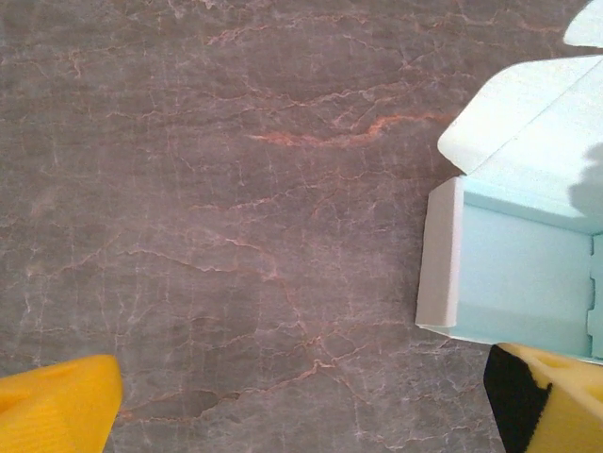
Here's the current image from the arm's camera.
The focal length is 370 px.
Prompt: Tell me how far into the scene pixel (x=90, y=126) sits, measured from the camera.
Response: 0.256 m

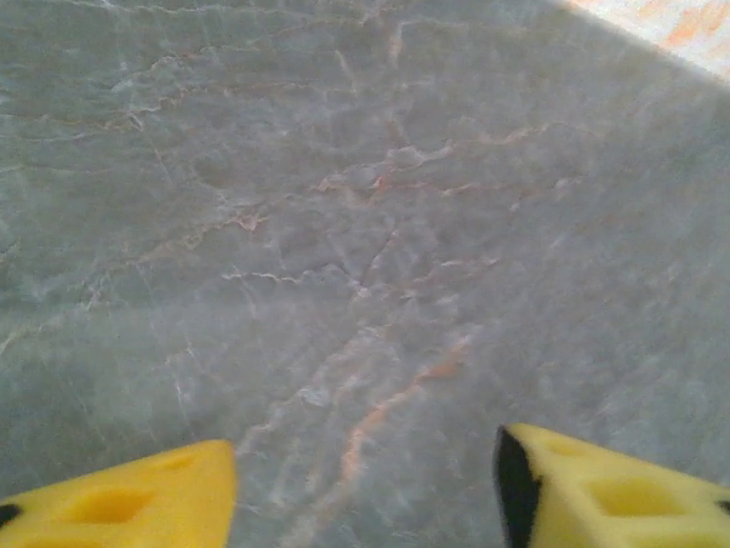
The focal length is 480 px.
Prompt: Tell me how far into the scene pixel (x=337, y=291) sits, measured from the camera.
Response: 0.195 m

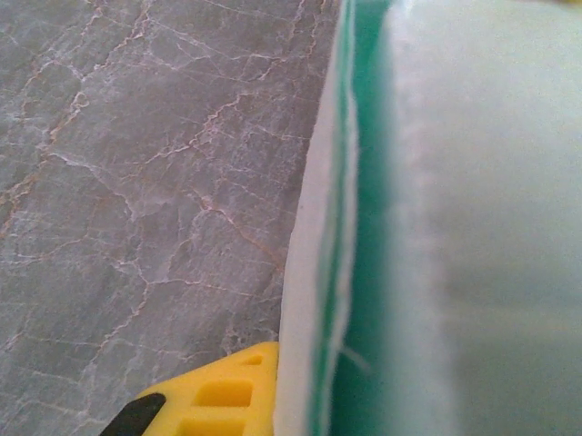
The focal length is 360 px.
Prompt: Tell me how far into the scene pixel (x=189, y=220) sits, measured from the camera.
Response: 0.124 m

